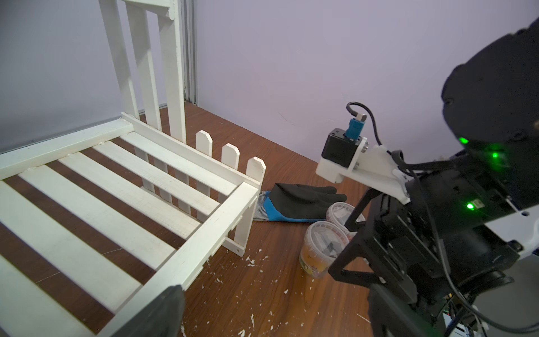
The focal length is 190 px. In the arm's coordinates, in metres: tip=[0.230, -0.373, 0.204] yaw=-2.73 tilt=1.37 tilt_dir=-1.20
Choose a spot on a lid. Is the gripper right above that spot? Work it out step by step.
Lid: at (326, 238)
Going straight down, the gripper lands: below the picture
Offset right in the picture ≈ 0.119 m
Offset up in the picture ≈ 0.139 m
Picture right, in the arm's axes = (cos(yaw), sin(yaw)) = (cos(-2.73), sin(-2.73)) = (-0.916, -0.400)
Picture up, in the arm's axes = (-sin(yaw), cos(yaw)) = (0.400, -0.916)
Move = offset right × picture right + offset up × picture up = 0.119 × (-0.916, -0.400) + 0.139 × (0.400, -0.916) = (-0.053, -0.175) m
Target = tip + move = (0.230, -0.373) + (-0.053, -0.175) = (0.177, -0.548) m
Length of the move = √((-0.053)² + (-0.175)²) = 0.183 m
Lined up (within 0.02 m)? 0.183 ≥ 0.02, so no
